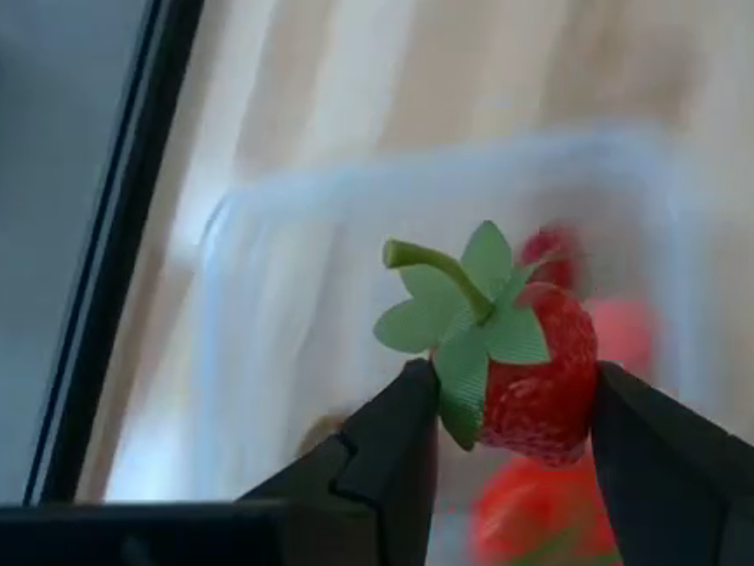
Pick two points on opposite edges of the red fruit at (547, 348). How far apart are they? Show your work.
Actual size ≈ 3.1 cm
Endpoints: (528, 454), (558, 289)
Size in pixels = √((558 - 528)² + (454 - 289)²) = 168 px
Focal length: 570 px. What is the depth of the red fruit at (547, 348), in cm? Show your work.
Distance = focal length × actual size / size in pixels = 570 × 3.1 / 168 = 10.5 cm
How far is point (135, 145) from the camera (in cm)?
32.3
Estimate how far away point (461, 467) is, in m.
0.231
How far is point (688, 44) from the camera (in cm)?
22.1
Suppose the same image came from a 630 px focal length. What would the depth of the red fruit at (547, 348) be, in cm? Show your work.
Distance = focal length × actual size / size in pixels = 630 × 3.1 / 168 = 11.6 cm
